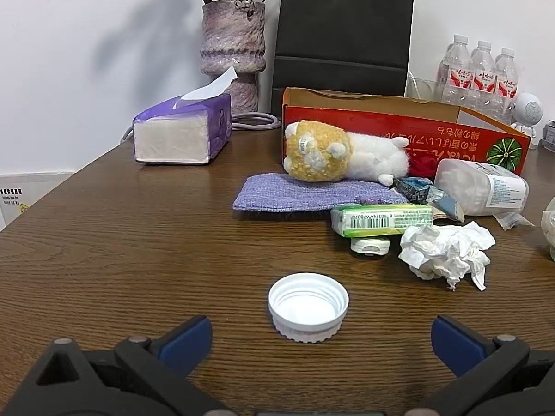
### Sweeping the purple tissue pack farther from the white round cap seen at (x=307, y=305): fingers go on which side of the purple tissue pack, left or right, in the camera view?
Right.

### In a mirror-image copy of the picture, is the white round cap seen at (x=307, y=305) farther left than the purple tissue pack?
Yes.

### If this photo were printed as a transparency, would the cardboard box seen at (x=441, y=130) appear on the right or left when viewed face-up?
Right.

### If a spotlight crossed the photo starting at the right edge, would it light the cardboard box seen at (x=441, y=130) before or after lighting the centre?
Before.

### Assuming identical actual sizes, which would cover more pixels: the white round cap seen at (x=307, y=305) or the purple tissue pack?
The white round cap.

